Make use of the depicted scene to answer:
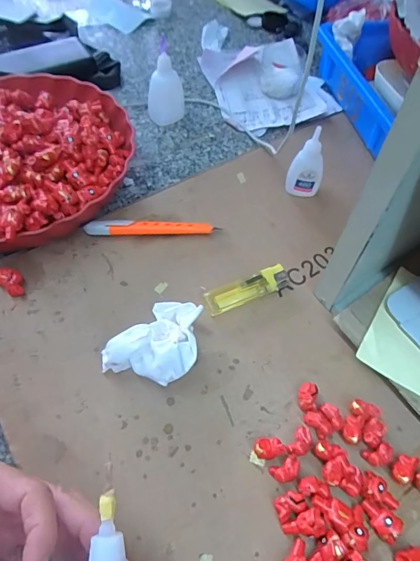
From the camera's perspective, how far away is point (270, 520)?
0.275 metres

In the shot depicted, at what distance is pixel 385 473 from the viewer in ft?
0.957

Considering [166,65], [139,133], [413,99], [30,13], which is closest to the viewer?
[413,99]

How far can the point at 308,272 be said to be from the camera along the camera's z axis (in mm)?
387

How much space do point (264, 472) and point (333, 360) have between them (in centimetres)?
10.4

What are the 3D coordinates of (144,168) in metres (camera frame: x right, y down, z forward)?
(-0.075, -0.129, 0.464)

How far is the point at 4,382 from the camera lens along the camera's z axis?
32.4 cm

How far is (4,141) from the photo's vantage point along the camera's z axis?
15.43 inches

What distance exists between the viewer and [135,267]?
381 millimetres

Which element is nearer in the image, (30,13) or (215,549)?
(215,549)

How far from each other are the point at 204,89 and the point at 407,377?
439 mm

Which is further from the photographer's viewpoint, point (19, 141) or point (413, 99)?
point (19, 141)

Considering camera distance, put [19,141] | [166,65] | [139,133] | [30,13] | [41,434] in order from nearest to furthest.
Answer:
[41,434] < [19,141] < [166,65] < [139,133] < [30,13]

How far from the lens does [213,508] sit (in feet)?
0.920

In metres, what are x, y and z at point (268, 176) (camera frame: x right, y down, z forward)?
(0.065, -0.116, 0.449)

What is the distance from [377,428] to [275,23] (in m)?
0.621

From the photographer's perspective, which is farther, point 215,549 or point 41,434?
point 41,434

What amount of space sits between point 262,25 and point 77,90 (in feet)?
1.155

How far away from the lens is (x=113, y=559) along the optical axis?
0.206m

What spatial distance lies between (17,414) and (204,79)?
474mm

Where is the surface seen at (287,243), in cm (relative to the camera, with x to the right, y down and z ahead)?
(7.6, -3.6, 39.9)

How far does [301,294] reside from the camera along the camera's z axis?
1.221 ft

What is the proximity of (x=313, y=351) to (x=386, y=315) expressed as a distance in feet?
0.222
